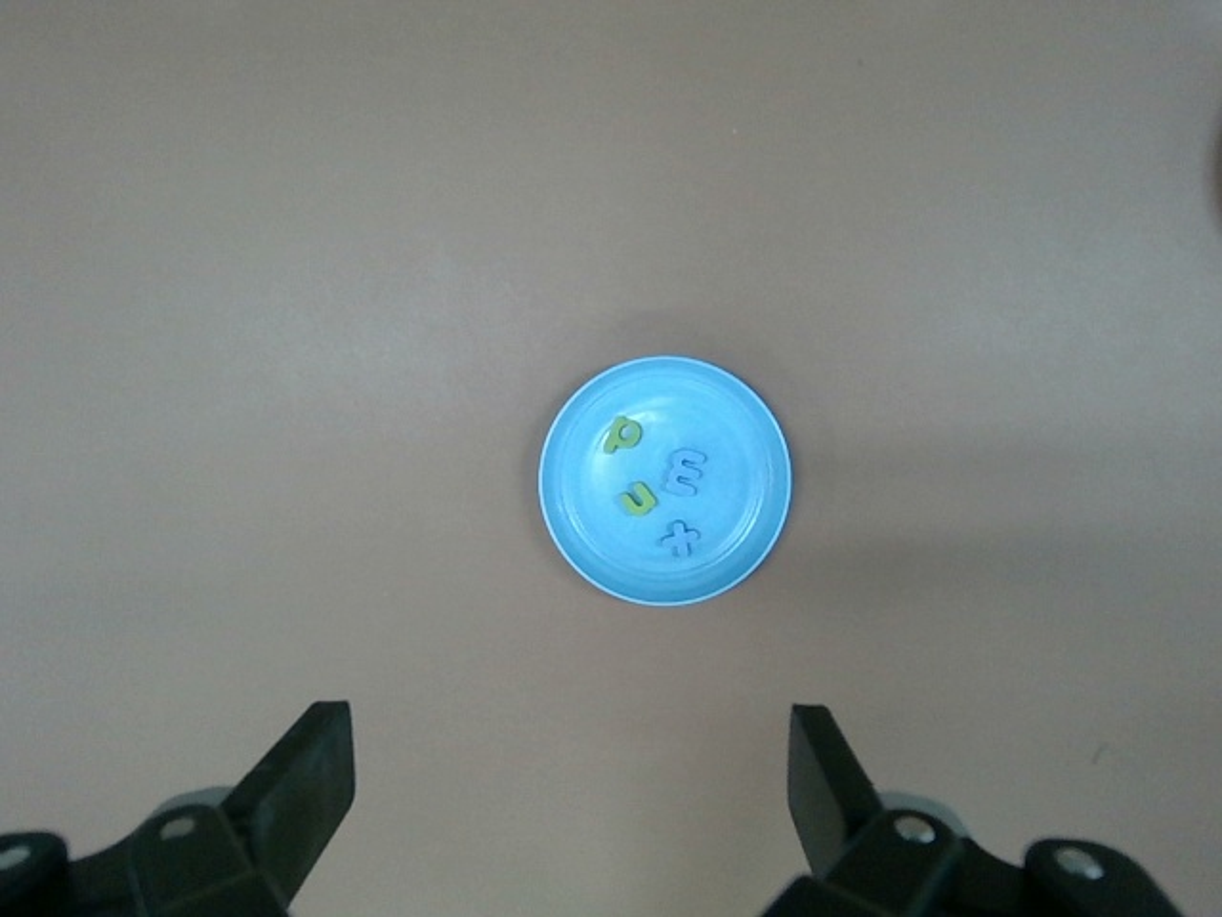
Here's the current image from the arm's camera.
[request] Along the viewing direction, how far away is the blue plate (centimetres)? Roughly is fine. Number only.
[reply] 61
[request] How wide does the blue plate measure (centimetres)? Roughly is fine. Number only.
[reply] 20
[request] Compute the depth of the green p-like letter @ (625, 430) in camera coordinates. (Unit: centimetres) Roughly is fine. Number only.
[reply] 60
